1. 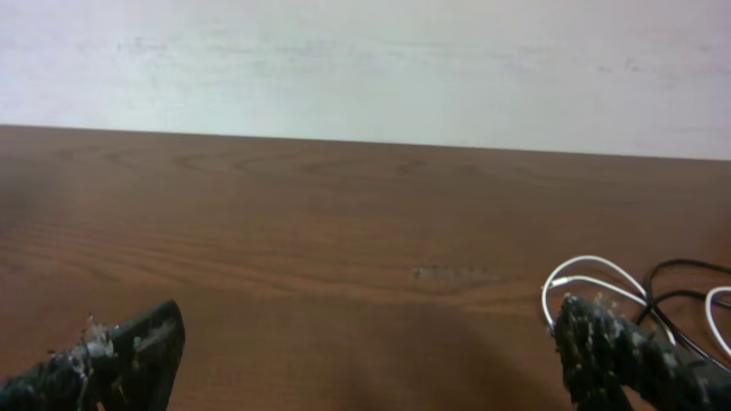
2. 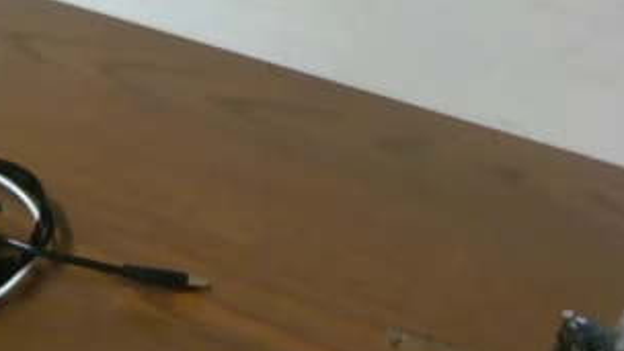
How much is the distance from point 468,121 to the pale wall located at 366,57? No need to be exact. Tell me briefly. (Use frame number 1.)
Roughly 19 centimetres.

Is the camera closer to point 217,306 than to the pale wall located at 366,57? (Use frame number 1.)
yes

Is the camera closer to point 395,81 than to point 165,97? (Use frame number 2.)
no

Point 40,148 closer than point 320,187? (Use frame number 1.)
no

